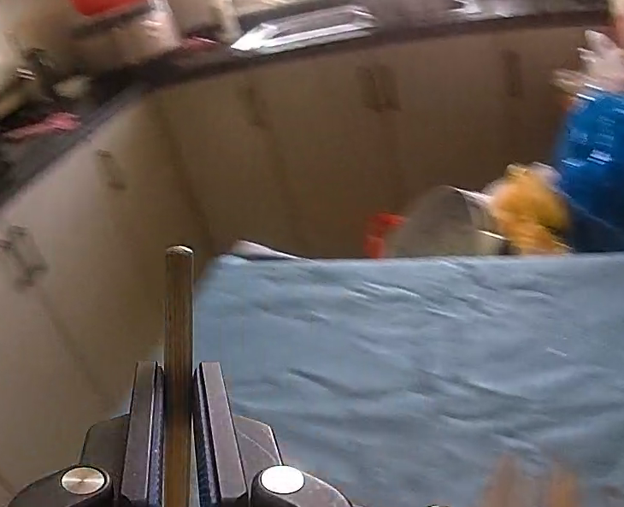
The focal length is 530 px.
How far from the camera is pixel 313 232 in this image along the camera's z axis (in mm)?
1795

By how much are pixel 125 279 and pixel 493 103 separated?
3.843ft

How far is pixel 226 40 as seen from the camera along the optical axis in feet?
5.616

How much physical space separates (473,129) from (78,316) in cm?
120.1

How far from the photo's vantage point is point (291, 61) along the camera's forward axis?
1441 mm

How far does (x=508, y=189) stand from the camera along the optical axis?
0.873 m

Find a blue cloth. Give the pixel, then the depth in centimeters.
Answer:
(435,359), 49.0 centimeters

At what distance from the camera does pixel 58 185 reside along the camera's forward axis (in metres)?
1.185

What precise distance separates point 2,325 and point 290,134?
39.14 inches

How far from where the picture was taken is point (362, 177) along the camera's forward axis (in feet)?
5.310

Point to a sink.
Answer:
(308, 20)

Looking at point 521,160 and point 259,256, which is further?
point 521,160

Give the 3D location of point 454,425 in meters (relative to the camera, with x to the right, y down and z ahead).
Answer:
(0.129, 0.144, 0.425)

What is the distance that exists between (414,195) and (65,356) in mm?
1112

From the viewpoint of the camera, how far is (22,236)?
1067mm

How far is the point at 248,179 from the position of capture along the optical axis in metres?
1.724

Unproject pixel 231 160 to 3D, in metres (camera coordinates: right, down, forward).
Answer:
(-0.260, -0.305, 1.687)

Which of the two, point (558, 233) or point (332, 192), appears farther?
point (332, 192)

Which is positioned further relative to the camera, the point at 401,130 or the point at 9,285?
the point at 401,130
